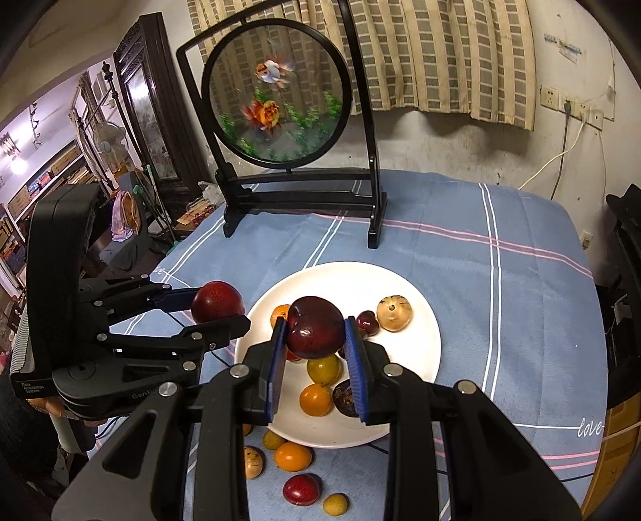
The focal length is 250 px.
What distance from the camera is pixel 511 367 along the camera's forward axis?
8.29 inches

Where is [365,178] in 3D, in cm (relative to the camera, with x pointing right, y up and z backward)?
(8.4, 14.8, -41.3)

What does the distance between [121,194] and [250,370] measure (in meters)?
2.241

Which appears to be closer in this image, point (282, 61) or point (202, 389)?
point (202, 389)

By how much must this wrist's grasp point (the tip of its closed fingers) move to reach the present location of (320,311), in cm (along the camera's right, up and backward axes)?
(0.0, 1.3, 1.7)

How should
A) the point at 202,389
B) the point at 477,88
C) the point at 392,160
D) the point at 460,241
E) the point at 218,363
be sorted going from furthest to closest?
1. the point at 392,160
2. the point at 477,88
3. the point at 460,241
4. the point at 218,363
5. the point at 202,389

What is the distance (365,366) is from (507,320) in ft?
0.980

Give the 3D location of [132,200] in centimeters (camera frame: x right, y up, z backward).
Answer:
(-146.0, 48.1, -149.3)

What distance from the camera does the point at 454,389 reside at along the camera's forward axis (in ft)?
0.206

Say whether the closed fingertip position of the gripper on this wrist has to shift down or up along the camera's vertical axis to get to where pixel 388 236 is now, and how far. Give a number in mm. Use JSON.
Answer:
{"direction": "up", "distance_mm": 82}

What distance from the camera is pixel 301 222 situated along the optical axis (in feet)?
1.693

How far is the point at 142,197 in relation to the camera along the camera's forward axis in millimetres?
1604

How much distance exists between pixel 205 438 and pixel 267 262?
41.3 cm

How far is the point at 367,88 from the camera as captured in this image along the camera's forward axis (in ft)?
0.973

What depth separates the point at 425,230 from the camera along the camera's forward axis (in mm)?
410

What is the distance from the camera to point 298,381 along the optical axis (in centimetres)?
28.1

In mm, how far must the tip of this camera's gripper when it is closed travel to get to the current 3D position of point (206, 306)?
87

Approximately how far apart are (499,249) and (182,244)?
68.1 cm

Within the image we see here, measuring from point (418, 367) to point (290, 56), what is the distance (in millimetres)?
473

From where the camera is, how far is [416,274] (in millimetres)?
358

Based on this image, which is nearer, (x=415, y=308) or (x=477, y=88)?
(x=415, y=308)

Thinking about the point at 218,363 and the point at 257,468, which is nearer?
the point at 257,468

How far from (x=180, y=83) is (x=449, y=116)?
4.975 feet

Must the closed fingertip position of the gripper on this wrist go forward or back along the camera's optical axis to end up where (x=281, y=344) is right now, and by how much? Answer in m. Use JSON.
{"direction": "back", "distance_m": 0.032}

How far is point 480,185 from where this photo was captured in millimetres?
450

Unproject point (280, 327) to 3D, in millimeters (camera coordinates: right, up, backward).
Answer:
(-17, -30, -108)

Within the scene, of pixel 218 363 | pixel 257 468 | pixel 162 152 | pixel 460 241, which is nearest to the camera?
pixel 257 468
